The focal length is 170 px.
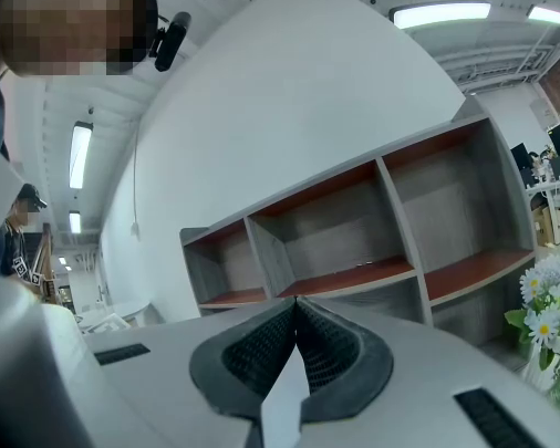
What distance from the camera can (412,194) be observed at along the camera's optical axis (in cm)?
31.9

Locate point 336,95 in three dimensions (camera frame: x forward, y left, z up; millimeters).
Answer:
(399, -161, 381)

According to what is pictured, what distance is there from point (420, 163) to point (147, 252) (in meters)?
1.52

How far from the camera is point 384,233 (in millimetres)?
355

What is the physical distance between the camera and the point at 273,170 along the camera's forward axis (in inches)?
19.92

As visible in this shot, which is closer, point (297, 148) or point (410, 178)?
point (410, 178)

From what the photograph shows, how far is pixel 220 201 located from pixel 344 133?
1.609 ft

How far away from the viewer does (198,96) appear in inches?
29.77

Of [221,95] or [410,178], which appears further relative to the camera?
[221,95]

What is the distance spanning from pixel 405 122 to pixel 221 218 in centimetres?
66.4

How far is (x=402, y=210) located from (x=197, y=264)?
24.05 inches

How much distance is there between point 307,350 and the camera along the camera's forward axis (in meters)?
0.09

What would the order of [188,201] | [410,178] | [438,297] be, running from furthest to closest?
[188,201] > [410,178] > [438,297]

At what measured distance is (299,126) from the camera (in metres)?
0.46

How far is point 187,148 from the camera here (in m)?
0.77

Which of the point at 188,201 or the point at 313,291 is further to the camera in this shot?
the point at 188,201

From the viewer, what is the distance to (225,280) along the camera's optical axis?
0.62 m

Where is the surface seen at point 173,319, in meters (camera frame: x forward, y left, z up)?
(0.899, 0.680, -0.596)

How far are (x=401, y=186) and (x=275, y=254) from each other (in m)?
0.36

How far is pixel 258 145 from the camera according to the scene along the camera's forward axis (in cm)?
53.7

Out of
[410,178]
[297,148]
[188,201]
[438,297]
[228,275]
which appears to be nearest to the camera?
[438,297]

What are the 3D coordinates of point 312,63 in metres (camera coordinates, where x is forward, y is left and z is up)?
(0.431, -0.099, 0.556)

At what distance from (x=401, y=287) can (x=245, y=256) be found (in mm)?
475
